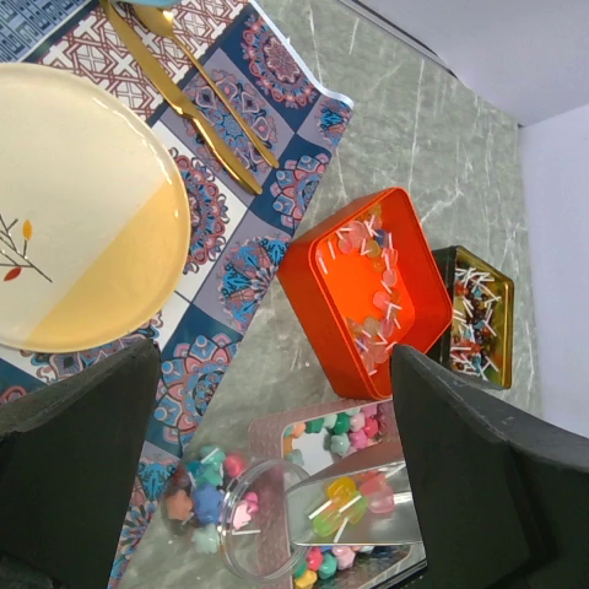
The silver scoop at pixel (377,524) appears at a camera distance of 341 millimetres.
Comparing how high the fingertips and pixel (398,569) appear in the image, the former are higher.
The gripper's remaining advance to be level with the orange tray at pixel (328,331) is 200 millimetres.
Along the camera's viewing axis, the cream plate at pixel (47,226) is 343 millimetres out.
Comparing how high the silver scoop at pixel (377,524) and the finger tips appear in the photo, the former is lower.
